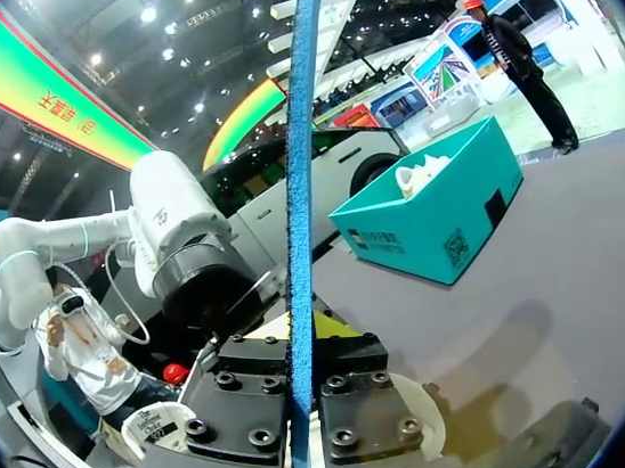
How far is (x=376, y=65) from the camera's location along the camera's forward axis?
6607mm

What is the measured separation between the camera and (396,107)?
6431mm

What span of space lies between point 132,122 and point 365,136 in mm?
5862

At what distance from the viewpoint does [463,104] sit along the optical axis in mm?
4645

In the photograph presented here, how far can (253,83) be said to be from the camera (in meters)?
5.817

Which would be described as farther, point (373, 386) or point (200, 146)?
point (200, 146)

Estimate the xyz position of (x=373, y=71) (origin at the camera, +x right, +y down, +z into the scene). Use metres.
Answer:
(2.136, -5.501, 6.681)

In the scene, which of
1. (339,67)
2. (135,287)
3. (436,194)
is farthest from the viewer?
(339,67)

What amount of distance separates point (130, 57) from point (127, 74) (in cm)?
44.2

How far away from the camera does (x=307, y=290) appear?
2.87 inches

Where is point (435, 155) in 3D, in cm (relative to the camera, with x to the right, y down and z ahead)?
(31.0, -19.4, 53.0)

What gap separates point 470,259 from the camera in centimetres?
29.7

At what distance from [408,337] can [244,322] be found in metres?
0.202

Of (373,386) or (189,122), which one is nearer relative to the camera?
(373,386)

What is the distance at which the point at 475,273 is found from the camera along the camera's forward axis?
27.4 cm

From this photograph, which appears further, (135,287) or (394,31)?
(394,31)

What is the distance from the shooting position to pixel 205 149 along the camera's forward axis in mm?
5794

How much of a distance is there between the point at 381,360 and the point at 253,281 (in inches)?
5.88

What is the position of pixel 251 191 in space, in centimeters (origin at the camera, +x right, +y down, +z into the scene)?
(-68.3, -47.3, 262.9)

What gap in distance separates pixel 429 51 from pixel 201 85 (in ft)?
20.964

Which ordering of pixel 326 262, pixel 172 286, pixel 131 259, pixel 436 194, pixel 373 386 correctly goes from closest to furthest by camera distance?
pixel 373 386 → pixel 172 286 → pixel 436 194 → pixel 131 259 → pixel 326 262

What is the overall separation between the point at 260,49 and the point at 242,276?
7022mm

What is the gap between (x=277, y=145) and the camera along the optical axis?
255.3cm
